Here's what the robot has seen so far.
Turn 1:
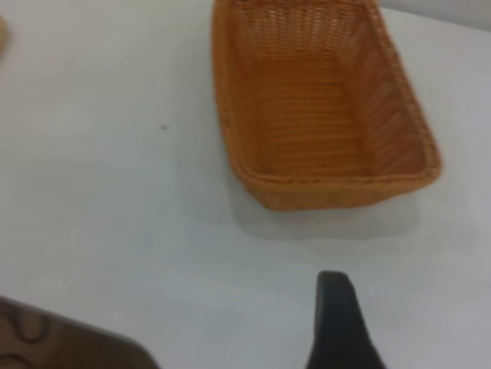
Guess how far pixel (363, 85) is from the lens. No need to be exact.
Pixel (363, 85) is at a depth of 56 cm.
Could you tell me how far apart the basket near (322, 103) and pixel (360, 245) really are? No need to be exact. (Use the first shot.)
Straight-line distance, the basket near (322, 103) to pixel (360, 245): 19 cm.
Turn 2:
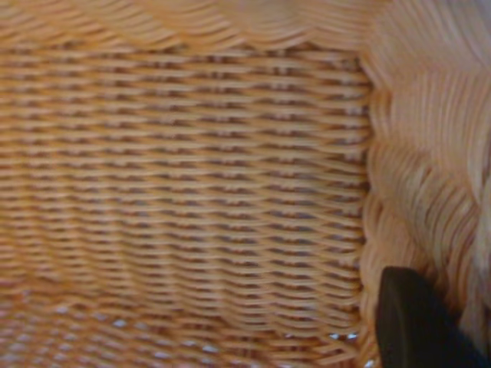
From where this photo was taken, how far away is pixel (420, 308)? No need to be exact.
Relative to the camera, pixel (420, 308) sits at a depth of 10 cm.
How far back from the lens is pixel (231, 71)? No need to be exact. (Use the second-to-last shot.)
From where the picture was taken, pixel (231, 71) is about 52 cm away.
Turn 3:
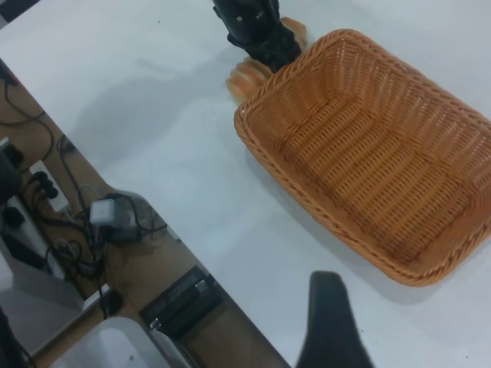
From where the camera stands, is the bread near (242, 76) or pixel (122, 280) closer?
For the bread near (242, 76) versus pixel (122, 280), closer to the camera is the bread near (242, 76).
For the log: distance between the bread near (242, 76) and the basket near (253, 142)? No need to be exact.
Measured point to point, the bread near (242, 76) and the basket near (253, 142) are 15 cm apart.
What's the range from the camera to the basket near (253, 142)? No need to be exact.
The z-distance from the camera to the basket near (253, 142) is 53 cm.
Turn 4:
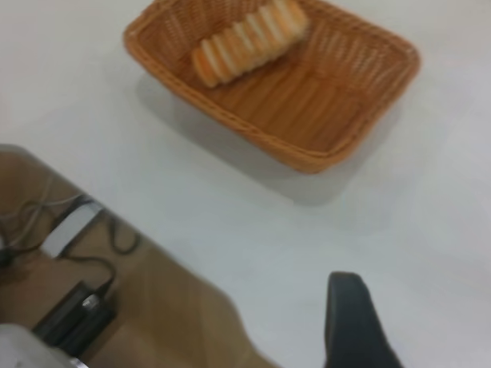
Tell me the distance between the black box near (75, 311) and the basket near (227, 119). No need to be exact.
distance from the black box near (75, 311) to the basket near (227, 119) is roughly 97 cm
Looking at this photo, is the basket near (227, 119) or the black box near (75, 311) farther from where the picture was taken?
Comparing the black box near (75, 311) and the basket near (227, 119), the more distant object is the black box.
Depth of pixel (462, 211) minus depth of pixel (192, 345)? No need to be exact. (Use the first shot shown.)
How much farther pixel (462, 211) is than pixel (192, 345) from the camera: 8 cm.
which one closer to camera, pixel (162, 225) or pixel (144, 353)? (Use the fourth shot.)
Of pixel (162, 225) and pixel (144, 353), the camera is closer to pixel (162, 225).
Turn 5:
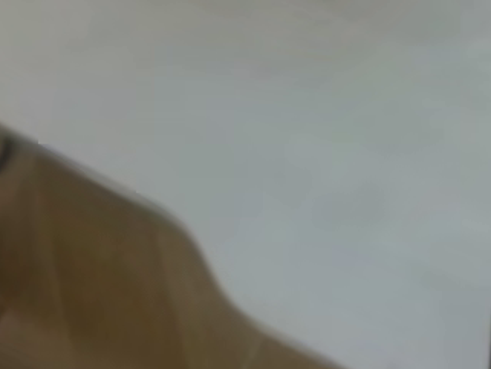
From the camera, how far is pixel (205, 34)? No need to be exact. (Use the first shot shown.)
Relative to the camera, pixel (205, 34) sits at a depth of 64 cm.
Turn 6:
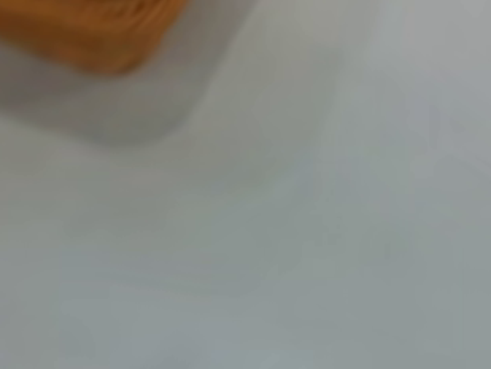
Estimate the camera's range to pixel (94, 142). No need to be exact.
In camera coordinates, pixel (94, 142) has a depth of 47 cm.
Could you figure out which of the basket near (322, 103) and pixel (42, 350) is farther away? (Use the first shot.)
Depth comparison of the basket near (322, 103) and pixel (42, 350): the farther is pixel (42, 350).
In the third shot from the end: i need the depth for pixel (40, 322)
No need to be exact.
Measured from the camera, pixel (40, 322) is 128 cm away.
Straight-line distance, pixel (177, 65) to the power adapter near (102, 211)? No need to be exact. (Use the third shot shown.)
The distance of pixel (177, 65) from the power adapter near (102, 211) is about 82 cm.
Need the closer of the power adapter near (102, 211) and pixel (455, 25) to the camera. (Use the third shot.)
For the power adapter near (102, 211) versus pixel (455, 25), closer to the camera is pixel (455, 25).
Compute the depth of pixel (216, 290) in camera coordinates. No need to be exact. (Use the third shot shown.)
The distance from the camera to pixel (216, 290) is 140 cm.
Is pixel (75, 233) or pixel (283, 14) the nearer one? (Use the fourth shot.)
The nearer to the camera, of pixel (75, 233) and pixel (283, 14), is pixel (283, 14).
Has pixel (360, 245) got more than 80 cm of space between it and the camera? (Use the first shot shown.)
no
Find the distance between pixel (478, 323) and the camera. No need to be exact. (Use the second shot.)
The distance between the lens and pixel (478, 323) is 11 cm.
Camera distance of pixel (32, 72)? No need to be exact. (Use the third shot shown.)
Pixel (32, 72) sits 77 cm from the camera.
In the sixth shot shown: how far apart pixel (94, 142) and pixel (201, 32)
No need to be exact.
As the crow flies, pixel (94, 142) to pixel (201, 32) is 8 cm.
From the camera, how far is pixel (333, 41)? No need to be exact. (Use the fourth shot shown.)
Pixel (333, 41) is at a depth of 59 cm.
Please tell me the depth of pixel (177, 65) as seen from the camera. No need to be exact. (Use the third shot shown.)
Looking through the camera, pixel (177, 65) is about 72 cm away.
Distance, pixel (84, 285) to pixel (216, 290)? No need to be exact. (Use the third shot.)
The segment joining pixel (84, 285) and pixel (216, 290) has a length of 44 cm.
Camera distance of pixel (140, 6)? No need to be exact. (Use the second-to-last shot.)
Along the camera's viewing axis, pixel (140, 6) is 46 cm out.
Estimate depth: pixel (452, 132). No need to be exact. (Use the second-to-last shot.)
Seen from the camera, pixel (452, 132) lies at a depth of 43 cm.
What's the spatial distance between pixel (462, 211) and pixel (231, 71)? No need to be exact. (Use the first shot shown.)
distance from pixel (462, 211) to pixel (231, 71) is roughly 29 cm
